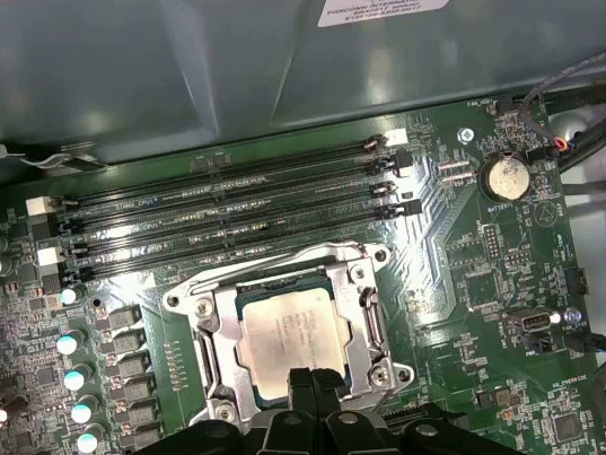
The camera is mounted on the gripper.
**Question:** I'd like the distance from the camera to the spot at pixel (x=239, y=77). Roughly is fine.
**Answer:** 123 mm

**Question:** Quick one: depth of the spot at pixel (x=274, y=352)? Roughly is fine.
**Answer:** 192 mm

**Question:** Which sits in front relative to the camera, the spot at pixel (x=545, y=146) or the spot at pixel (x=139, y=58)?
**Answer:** the spot at pixel (x=139, y=58)

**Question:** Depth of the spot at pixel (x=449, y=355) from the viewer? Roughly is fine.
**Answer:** 211 mm

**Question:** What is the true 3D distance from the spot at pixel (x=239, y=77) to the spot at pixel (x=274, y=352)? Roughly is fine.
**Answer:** 117 mm

